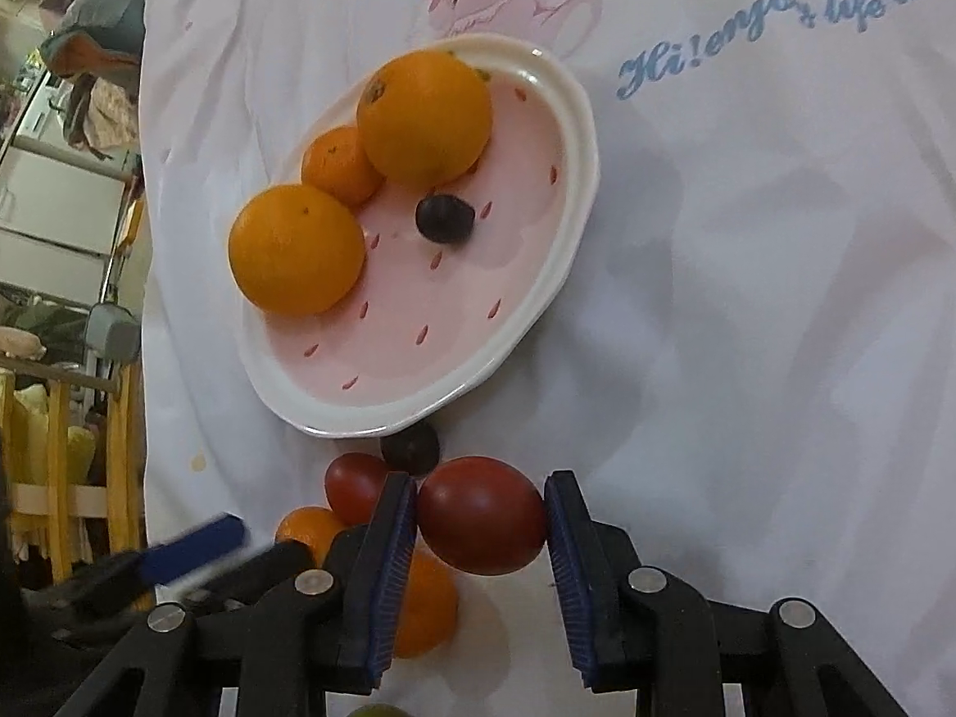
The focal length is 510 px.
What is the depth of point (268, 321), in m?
0.242
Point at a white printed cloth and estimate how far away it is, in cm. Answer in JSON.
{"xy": [829, 306], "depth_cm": 11.6}
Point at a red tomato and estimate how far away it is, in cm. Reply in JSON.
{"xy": [354, 483], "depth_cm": 19.0}
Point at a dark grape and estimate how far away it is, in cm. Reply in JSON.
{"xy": [444, 218], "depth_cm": 19.7}
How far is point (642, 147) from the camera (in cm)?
16.5
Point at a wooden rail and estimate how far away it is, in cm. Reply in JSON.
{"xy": [51, 437], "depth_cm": 113.8}
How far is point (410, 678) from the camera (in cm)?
17.4
